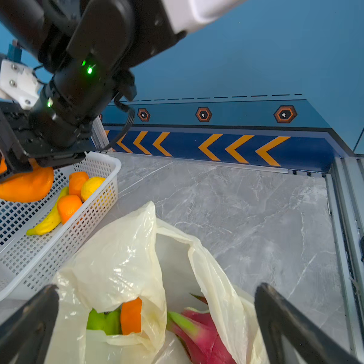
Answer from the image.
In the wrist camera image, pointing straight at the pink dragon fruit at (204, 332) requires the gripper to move down.
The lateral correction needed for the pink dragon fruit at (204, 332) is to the right.
